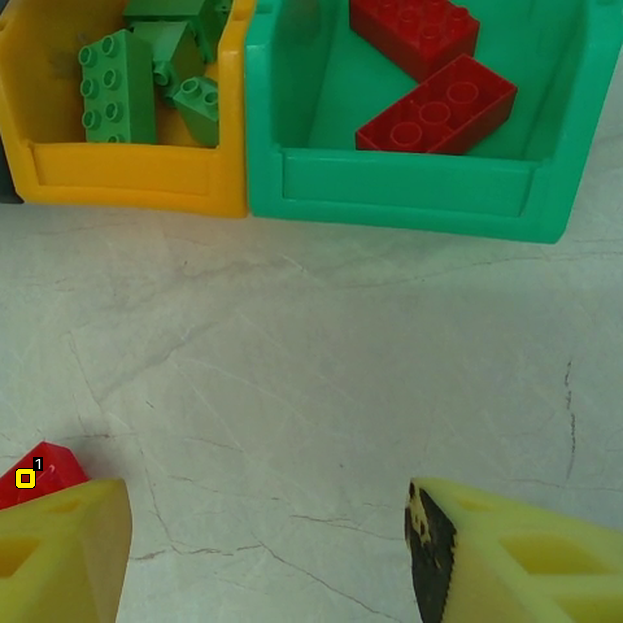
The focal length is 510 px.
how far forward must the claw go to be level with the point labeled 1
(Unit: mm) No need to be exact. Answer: To be level with the point labeled 1, the gripper must still advance 83 mm.
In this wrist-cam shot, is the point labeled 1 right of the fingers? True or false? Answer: false
